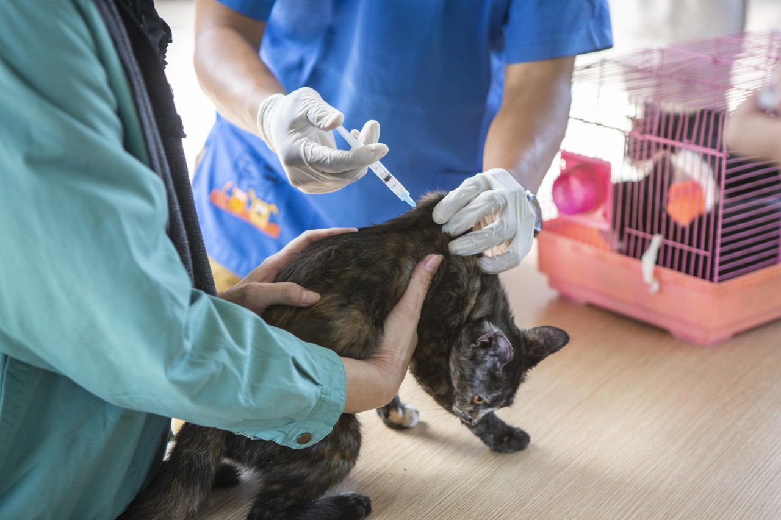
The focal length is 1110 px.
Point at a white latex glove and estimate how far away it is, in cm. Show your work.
Position in the image: (314, 141)
Opposite edges: (259, 107), (364, 174)
Size in the image = √((364 − 259)² + (174 − 107)²) = 125 px
Physical size ≈ 12.0 cm
Depth = focal length × physical size / size in the image = 1110 × 12.0 / 125 = 106.6 cm
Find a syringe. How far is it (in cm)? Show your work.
Position in the image: (379, 169)
Opposite edges: (337, 127), (415, 206)
Size in the image = √((415 − 337)² + (206 − 127)²) = 111 px
Physical size ≈ 10.9 cm
Depth = focal length × physical size / size in the image = 1110 × 10.9 / 111 = 109.0 cm
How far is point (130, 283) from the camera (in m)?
0.781
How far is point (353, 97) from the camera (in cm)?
134.7
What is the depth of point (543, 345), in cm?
115.4
